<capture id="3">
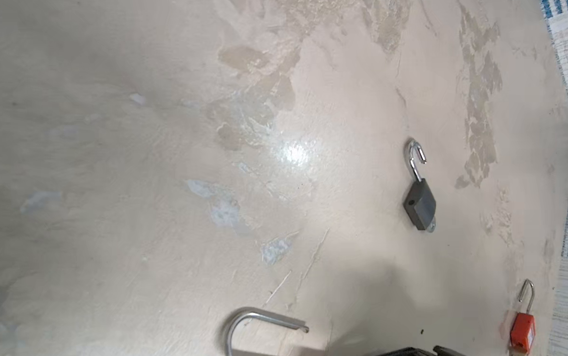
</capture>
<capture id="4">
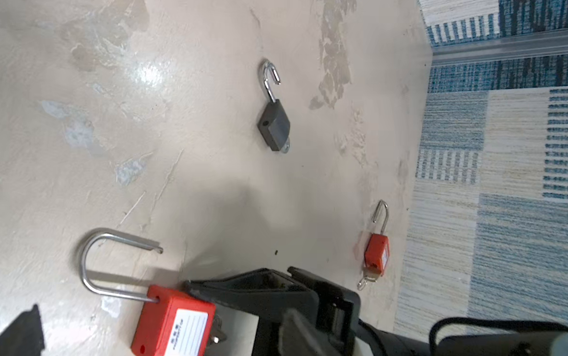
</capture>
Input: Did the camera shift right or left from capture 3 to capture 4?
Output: right
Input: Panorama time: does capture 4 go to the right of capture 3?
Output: yes
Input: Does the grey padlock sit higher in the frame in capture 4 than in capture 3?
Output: yes
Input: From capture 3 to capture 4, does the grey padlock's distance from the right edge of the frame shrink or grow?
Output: grow
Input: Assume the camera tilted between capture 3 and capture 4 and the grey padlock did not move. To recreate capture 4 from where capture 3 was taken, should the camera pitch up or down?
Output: down
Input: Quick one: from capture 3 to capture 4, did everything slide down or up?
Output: up
